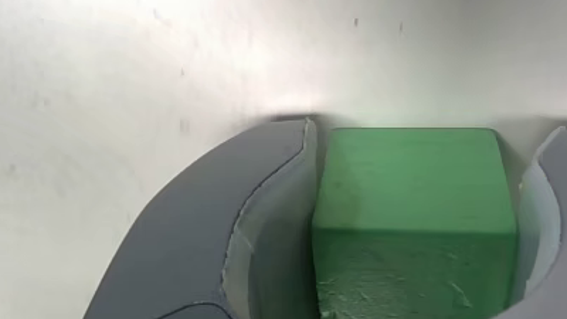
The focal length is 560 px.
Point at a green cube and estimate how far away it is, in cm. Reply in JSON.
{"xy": [416, 233], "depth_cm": 10.7}
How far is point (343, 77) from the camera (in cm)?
13.3
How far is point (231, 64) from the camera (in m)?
0.14
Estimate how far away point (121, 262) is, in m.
0.09
